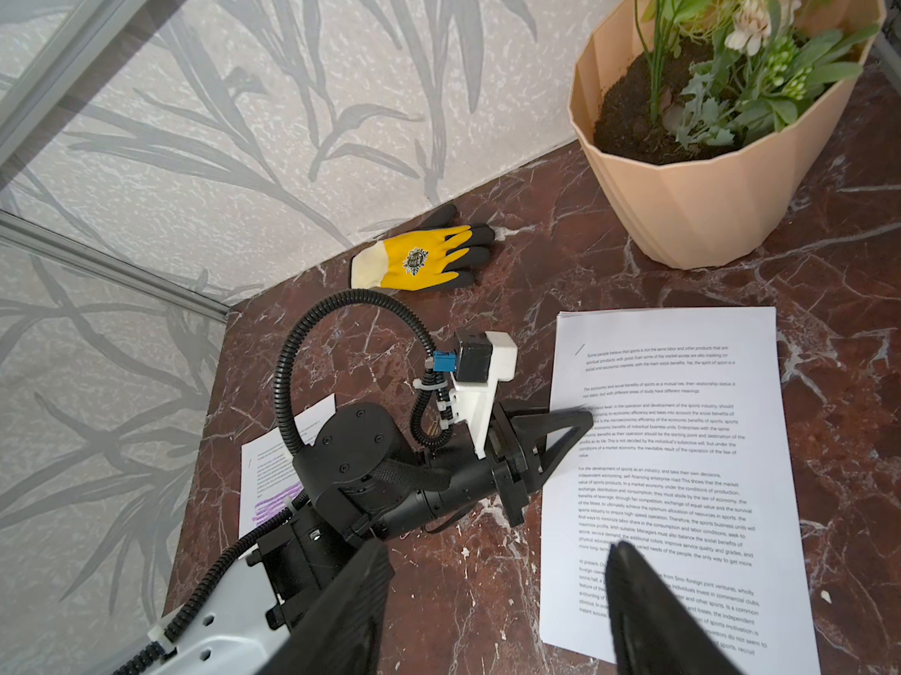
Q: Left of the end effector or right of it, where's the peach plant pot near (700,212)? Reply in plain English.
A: Confirmed: right.
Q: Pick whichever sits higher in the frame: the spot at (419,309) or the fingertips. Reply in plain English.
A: In the frame, the spot at (419,309) appears higher than the fingertips.
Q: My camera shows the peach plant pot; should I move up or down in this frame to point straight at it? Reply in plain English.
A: Needs to go up.
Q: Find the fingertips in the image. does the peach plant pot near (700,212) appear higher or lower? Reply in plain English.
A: The peach plant pot near (700,212) is higher in the image.
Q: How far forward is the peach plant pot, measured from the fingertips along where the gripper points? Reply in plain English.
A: Close to 0.248 m.
